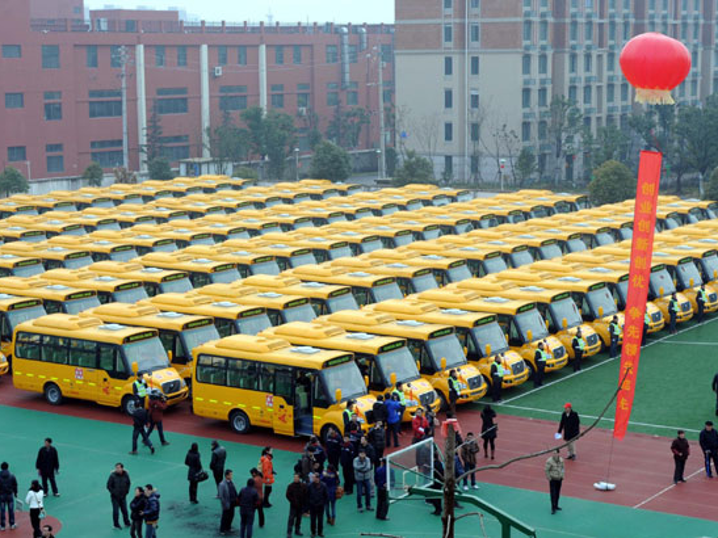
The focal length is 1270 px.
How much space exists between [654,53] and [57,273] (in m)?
22.9

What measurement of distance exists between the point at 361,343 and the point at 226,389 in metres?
3.19

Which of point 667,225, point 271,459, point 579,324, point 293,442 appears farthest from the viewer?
point 667,225

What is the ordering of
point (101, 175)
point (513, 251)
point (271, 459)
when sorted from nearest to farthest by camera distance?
1. point (271, 459)
2. point (513, 251)
3. point (101, 175)

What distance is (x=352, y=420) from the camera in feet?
83.2

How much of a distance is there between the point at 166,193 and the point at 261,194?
5999mm

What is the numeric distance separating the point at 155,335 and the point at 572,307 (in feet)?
38.0

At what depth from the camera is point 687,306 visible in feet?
125

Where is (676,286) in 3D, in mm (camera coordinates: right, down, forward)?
(9960, 556, 39840)

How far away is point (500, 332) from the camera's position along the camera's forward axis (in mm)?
31868

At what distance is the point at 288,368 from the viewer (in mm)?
27183

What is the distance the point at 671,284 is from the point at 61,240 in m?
21.3

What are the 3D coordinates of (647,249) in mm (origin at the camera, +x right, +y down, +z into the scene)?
(5187, -342, 22825)

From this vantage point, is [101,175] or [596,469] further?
[101,175]

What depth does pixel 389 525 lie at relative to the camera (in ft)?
72.9

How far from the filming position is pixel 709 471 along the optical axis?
24.1 m

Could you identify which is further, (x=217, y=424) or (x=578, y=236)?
(x=578, y=236)

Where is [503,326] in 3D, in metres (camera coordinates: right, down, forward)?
(3.72, 1.47, 32.76)

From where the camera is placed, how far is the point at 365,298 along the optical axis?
37.2 metres

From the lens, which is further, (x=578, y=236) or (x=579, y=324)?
(x=578, y=236)

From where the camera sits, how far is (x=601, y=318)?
35.5m

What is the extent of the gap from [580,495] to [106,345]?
12.0 metres

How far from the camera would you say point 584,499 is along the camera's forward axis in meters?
23.3
